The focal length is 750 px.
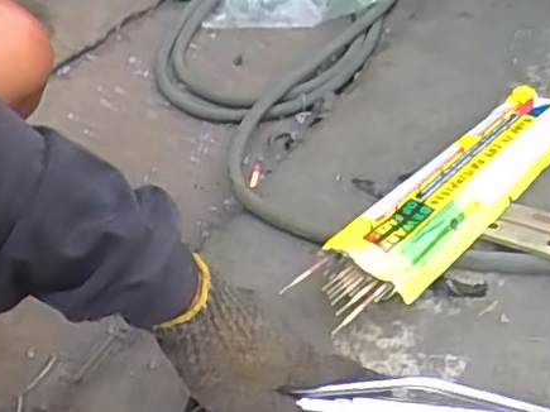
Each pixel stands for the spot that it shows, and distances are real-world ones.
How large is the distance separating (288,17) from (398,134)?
326mm

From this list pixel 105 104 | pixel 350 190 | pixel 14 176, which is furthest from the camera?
pixel 105 104

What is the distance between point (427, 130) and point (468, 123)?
4.2cm

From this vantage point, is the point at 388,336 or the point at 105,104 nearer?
the point at 388,336

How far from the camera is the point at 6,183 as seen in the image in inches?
13.91

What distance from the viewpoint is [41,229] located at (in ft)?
1.199

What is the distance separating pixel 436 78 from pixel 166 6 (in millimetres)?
423

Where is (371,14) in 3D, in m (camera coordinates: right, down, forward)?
(0.124, -0.247, 0.971)

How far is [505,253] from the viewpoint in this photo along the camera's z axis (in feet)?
1.943

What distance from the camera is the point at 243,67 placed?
3.048ft

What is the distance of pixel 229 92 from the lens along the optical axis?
2.941ft

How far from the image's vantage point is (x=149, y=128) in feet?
2.864

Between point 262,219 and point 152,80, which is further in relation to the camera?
point 152,80

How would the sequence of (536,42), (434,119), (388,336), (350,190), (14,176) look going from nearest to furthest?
(14,176) → (388,336) → (350,190) → (434,119) → (536,42)

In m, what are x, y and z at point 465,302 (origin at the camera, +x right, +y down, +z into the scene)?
(0.146, 0.074, 0.573)

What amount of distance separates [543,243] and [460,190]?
0.076m

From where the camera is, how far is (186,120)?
0.873 metres

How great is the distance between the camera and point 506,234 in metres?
0.600

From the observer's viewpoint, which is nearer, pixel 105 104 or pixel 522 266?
pixel 522 266

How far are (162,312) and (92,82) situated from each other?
567 mm

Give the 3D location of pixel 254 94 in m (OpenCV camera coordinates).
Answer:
(-0.024, -0.130, 0.881)

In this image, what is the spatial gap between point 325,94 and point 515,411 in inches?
18.43

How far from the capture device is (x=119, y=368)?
1.935 ft
